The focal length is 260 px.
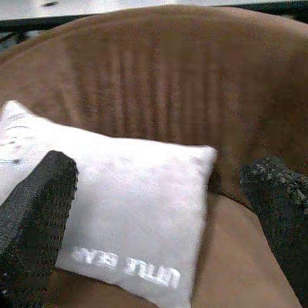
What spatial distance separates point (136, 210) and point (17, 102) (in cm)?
33.3

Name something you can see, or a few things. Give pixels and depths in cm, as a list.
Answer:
- pillow [115, 211]: 37.6 cm

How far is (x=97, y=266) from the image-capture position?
14.53 inches

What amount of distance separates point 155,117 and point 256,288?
0.36 metres

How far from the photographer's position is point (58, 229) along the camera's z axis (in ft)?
0.26

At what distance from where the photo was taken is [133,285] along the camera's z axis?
0.37 metres

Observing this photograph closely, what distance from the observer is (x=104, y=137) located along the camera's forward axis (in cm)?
45.3

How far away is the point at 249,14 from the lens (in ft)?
1.68

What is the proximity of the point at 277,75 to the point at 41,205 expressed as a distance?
0.49 m

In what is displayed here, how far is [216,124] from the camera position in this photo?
53.0cm

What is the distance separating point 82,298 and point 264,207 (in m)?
0.41

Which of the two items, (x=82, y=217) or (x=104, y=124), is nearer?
(x=82, y=217)

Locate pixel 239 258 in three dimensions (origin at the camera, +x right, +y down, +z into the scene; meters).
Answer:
(0.151, 0.184, 0.469)

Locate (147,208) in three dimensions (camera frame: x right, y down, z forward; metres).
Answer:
(-0.009, 0.080, 0.382)

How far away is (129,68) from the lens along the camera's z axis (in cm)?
54.6

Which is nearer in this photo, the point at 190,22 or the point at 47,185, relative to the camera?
the point at 47,185

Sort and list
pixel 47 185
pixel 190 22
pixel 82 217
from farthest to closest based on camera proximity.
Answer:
pixel 190 22
pixel 82 217
pixel 47 185

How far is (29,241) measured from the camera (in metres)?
0.06
